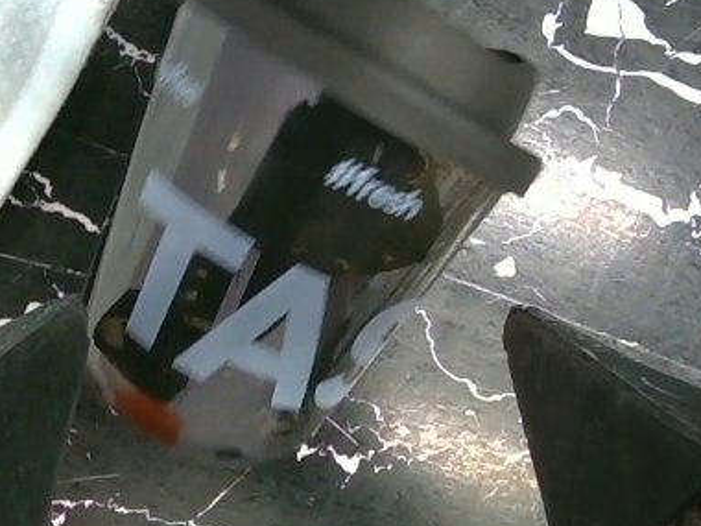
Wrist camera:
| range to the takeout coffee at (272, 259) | 5.1 inches |
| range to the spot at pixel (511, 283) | 8.7 inches |
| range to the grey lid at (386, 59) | 4.7 inches |
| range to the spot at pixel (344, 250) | 5.2 inches |
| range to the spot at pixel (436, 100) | 4.8 inches |
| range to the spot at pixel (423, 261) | 5.6 inches |
